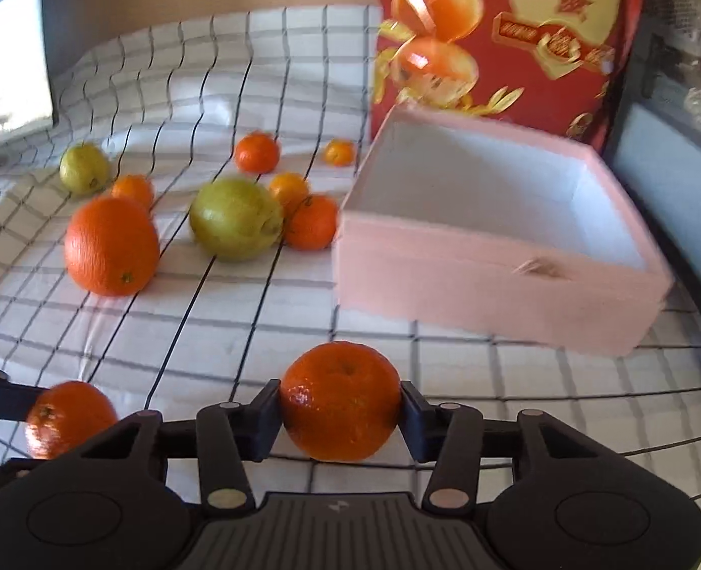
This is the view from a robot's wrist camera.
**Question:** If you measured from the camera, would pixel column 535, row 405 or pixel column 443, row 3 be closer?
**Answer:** Pixel column 535, row 405.

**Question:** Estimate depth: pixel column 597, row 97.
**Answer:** Around 26.9 cm.

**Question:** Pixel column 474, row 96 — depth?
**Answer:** Around 31.1 cm.

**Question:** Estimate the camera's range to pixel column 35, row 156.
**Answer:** Around 42.0 cm.

